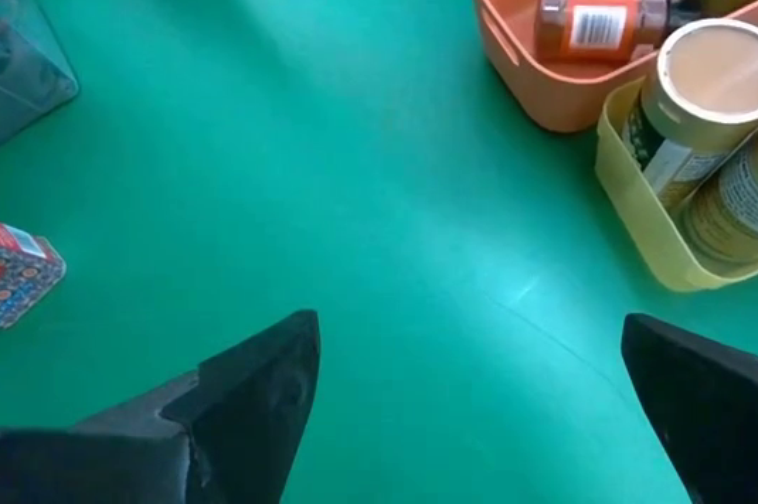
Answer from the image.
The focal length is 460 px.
> As pictured, are the gripper fingers to the right or the left of the yellow tray near x=673, y=264?
left
> Which sideways direction should the gripper take to line up with the orange tray near x=560, y=91?
right
> which way does the orange tray near x=560, y=91 move in the image to get to the yellow tray near x=673, y=264, up or down?
down
